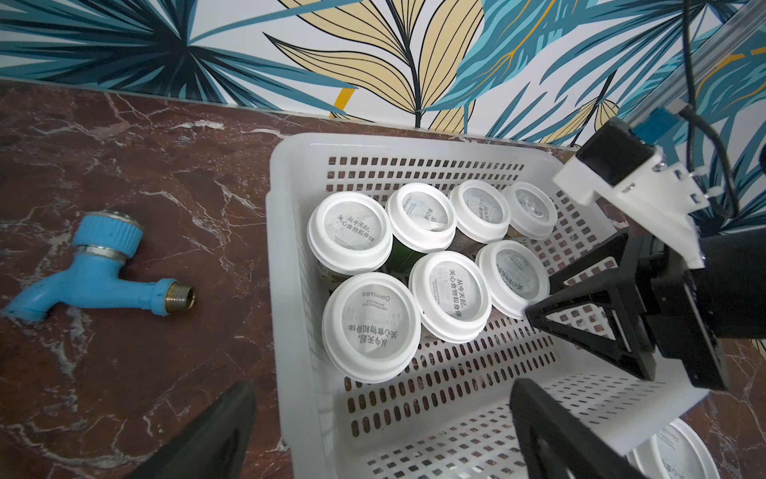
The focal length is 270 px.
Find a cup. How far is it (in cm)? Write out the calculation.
Pixel: (371, 318)
Opposite edges: (322, 327), (420, 327)
Size in the image = 420 - 322 = 98 px
Real size ≈ 6.8 cm
Depth = focal length × real size / size in the image = 270 × 6.8 / 98 = 18.7 cm
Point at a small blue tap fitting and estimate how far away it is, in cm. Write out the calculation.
Pixel: (107, 238)
Opposite edges: (94, 212), (98, 307)
Size in the image = √((98 - 94)² + (307 - 212)²) = 95 px
Real size ≈ 7.0 cm
Depth = focal length × real size / size in the image = 270 × 7.0 / 95 = 19.9 cm
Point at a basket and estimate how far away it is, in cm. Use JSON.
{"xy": [427, 424], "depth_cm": 23.4}
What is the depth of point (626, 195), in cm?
16.7
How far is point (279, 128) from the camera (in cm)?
37.5
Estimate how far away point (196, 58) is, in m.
0.34
